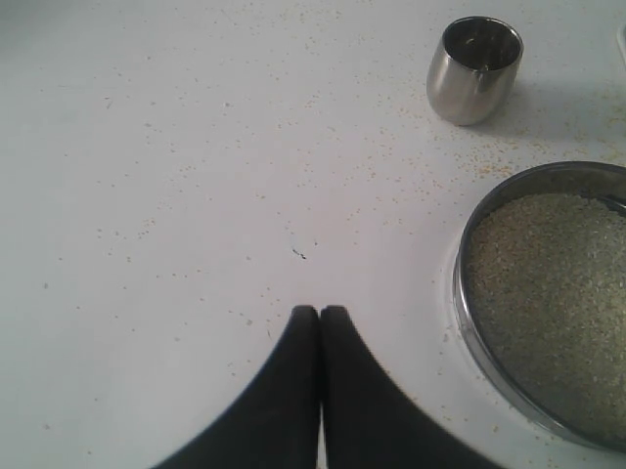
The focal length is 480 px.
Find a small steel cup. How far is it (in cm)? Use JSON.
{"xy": [470, 77], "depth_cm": 39.6}
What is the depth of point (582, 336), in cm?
35.6
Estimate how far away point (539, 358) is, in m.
0.350
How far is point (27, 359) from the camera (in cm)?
36.5
